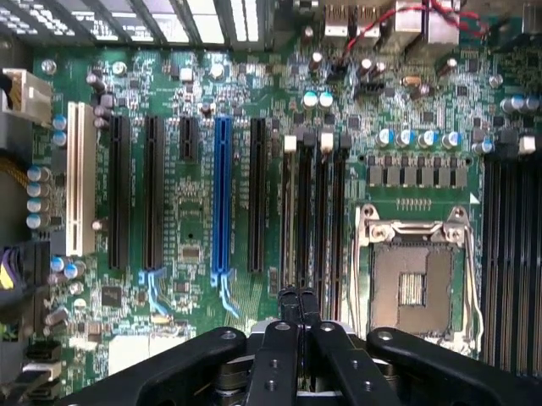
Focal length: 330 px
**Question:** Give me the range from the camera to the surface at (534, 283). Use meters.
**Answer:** about 0.203m

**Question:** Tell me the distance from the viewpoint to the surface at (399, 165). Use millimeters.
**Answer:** about 202mm

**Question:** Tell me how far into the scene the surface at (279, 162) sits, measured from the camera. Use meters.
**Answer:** about 0.201m

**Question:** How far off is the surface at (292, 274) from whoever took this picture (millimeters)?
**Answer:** about 200mm

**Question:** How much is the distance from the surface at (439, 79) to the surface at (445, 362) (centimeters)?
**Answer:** about 17.5cm

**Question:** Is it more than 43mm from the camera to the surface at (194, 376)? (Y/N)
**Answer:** Y

